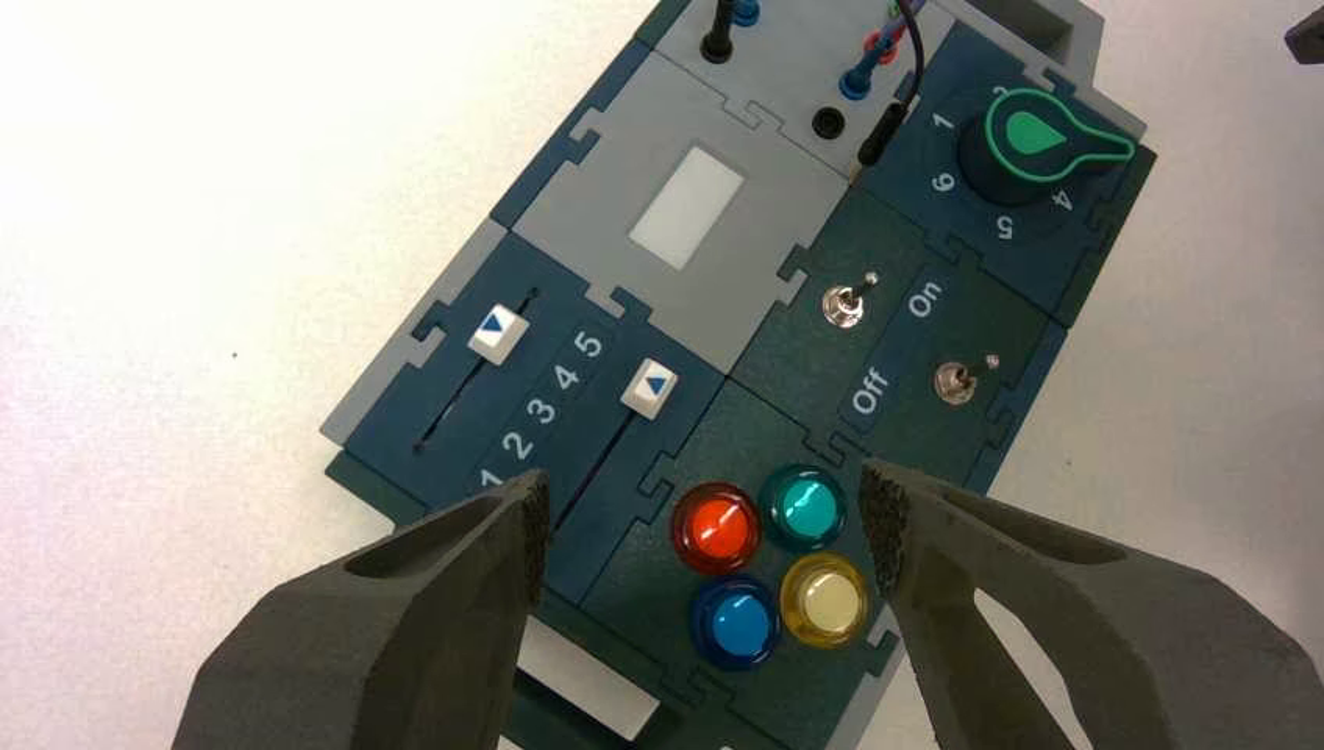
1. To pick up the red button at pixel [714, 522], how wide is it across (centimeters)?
That'd be about 3.1 centimeters.
